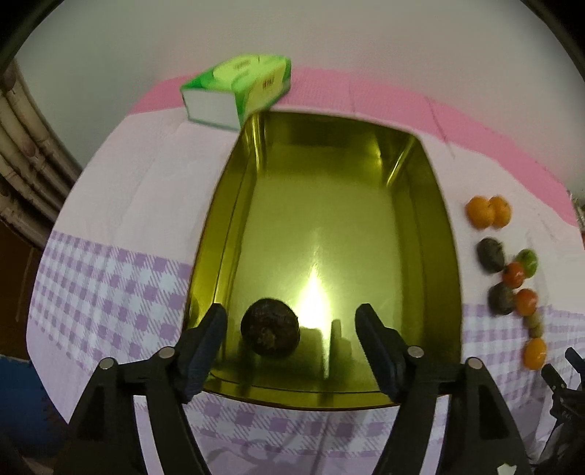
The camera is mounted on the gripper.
The real-world width of the dark fruit @ (271, 326) is close to 1.5 inches.
Taking depth into account, the gold tin @ (444, 234) and the green box @ (238, 90) are 9.7 inches apart.
The picture puts the gold tin @ (444, 234) at a depth of 5.8 inches.
